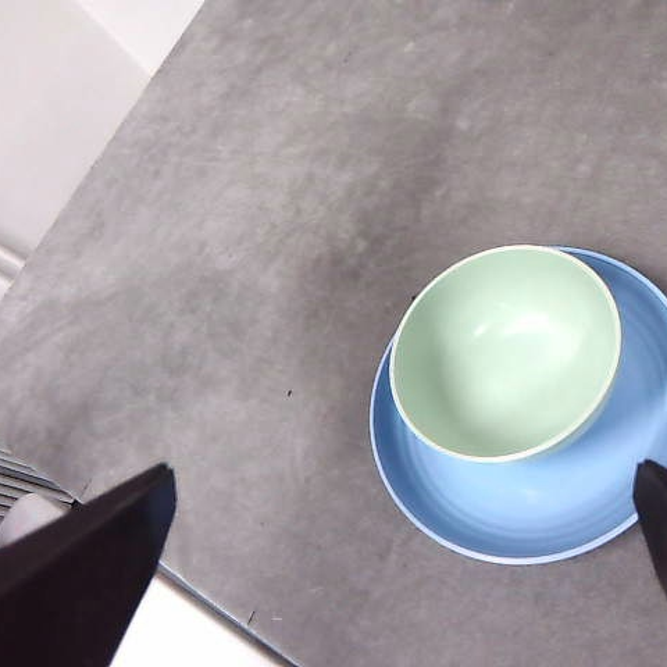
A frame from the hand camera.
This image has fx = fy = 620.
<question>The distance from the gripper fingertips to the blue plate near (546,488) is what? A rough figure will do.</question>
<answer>About 26 centimetres</answer>
